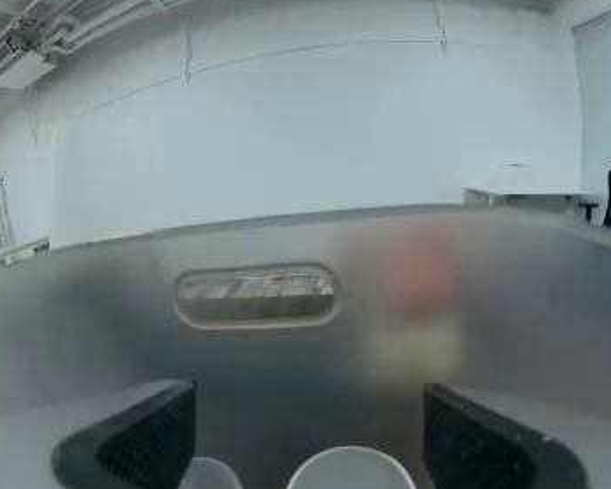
i need the depth for pixel (x=99, y=235)
(1) 9.3 ft
(2) 16.1 ft
(3) 27.9 ft
Answer:
1
How far away from the viewer does pixel (x=484, y=45) sit?
(1) 2.9 ft
(2) 13.0 ft
(3) 6.1 ft
(4) 27.7 ft
Answer:
3
3 ft: is pixel (x=491, y=59) farther than that from the camera?
(1) Yes
(2) No
Answer:
1
how far away is pixel (x=184, y=129) from pixel (x=99, y=235)
(1) 5.8 ft
(2) 2.1 ft
(3) 3.5 ft
Answer:
1
If I'm looking through this camera, how far away is pixel (x=325, y=46)?
(1) 6.9 ft
(2) 3.7 ft
Answer:
1
